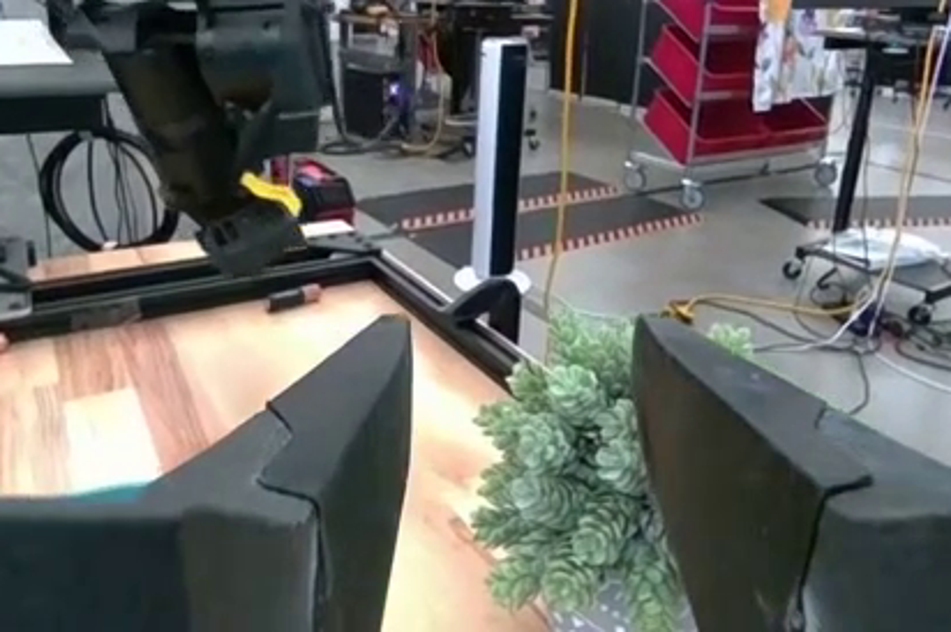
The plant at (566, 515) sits 18.3 cm from the gripper's fingertips.
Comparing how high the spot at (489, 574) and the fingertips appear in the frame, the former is lower.
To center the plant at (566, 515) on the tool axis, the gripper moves 3.2 cm to the right and 13.7 cm down.
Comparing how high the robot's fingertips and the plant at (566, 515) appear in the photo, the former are higher.
